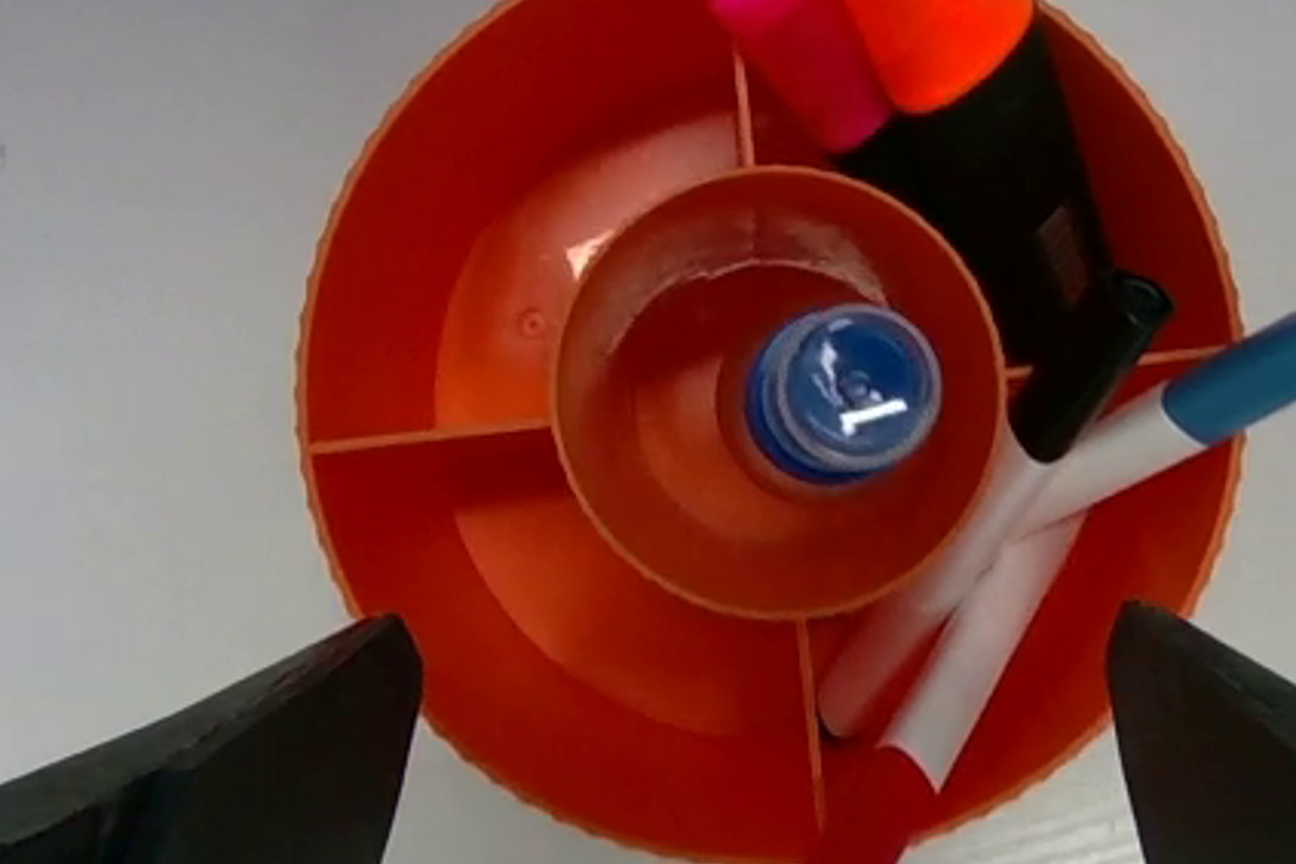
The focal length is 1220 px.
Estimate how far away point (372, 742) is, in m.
0.133
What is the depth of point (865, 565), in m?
0.179
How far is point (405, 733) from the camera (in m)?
0.145
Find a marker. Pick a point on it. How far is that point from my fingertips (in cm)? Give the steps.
Where the fingertips would meet: pixel (760, 638), depth ≈ 14.9 cm
Marker: pixel (1113, 326), depth ≈ 18.0 cm
Ahead = object depth - fingertip depth = 18.0 - 14.9 = 3.1 cm
Right of the fingertips ≈ 5.1 cm
Down from the fingertips ≈ -4.2 cm
Straight-line distance = sqrt(ahead^2 + right^2 + down^2) = sqrt(3.1^2 + 5.1^2 + (-4.2)^2) = 7.3 cm
